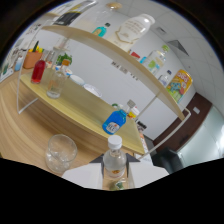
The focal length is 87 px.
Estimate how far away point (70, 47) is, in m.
1.24
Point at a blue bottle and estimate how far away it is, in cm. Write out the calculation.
Position in the image: (115, 122)
Endpoints: (105, 131), (133, 103)
Span in the image = sqrt((133 - 105)^2 + (131 - 103)^2) = 40 px
Physical span ≈ 9.7 cm
Depth = focal length * physical span / span in the image = 87 * 9.7 / 40 = 21.1 cm
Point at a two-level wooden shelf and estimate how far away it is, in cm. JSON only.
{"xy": [75, 100], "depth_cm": 23.6}
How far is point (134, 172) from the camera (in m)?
0.07
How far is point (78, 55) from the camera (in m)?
1.57
